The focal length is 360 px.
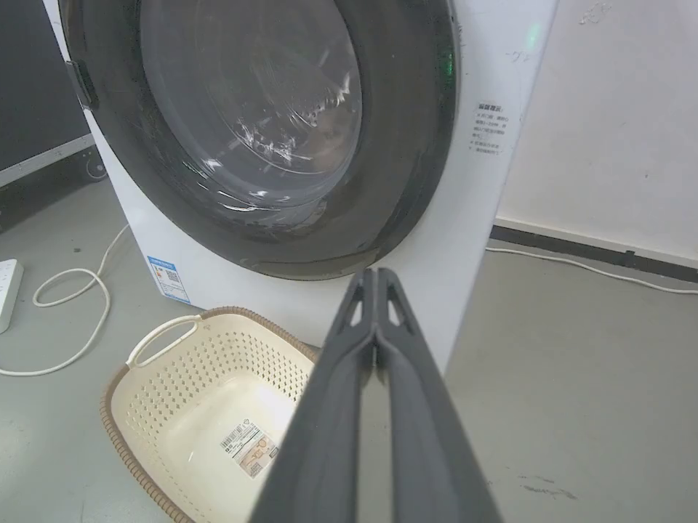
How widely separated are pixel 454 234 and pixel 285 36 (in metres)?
0.29

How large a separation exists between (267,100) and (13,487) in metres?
0.68

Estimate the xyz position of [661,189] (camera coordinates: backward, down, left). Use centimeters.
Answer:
(-76.5, -16.7, -72.0)

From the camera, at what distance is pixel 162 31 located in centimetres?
43.9

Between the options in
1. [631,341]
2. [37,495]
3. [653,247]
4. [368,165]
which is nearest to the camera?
[368,165]

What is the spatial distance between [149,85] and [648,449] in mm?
942

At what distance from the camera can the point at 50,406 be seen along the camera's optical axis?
62.5cm

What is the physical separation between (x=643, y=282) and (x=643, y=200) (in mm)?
214

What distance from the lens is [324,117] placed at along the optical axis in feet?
1.43

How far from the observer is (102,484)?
0.53 m

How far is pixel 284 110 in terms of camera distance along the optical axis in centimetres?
45.4

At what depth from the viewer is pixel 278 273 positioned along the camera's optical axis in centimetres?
52.1

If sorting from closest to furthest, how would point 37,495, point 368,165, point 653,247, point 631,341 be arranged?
point 368,165 → point 37,495 → point 631,341 → point 653,247

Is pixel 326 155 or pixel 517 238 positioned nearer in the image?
pixel 326 155

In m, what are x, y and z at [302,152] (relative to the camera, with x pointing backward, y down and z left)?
(-0.480, -0.147, 0.063)

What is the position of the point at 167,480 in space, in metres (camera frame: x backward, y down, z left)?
(-0.461, 0.283, 0.234)

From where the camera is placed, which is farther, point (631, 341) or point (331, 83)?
point (631, 341)

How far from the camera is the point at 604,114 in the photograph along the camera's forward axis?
728 millimetres

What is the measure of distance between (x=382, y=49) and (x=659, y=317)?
88.7 centimetres

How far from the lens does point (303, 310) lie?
2.056 feet

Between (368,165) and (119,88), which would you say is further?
(119,88)

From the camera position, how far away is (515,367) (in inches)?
26.85

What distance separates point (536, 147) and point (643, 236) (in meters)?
0.36
